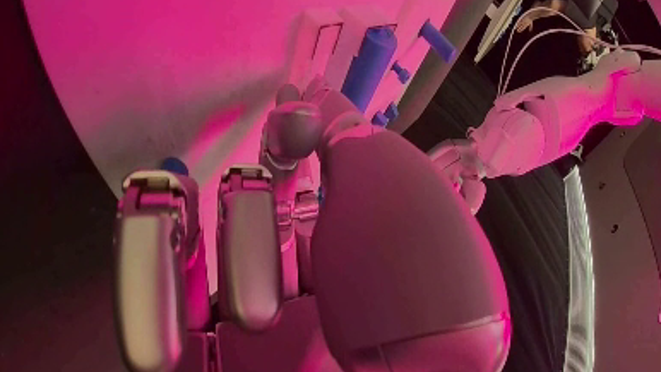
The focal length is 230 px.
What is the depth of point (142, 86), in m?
0.070
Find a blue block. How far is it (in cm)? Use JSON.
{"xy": [369, 66], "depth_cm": 14.2}
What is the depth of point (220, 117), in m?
0.113
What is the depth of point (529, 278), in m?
1.058
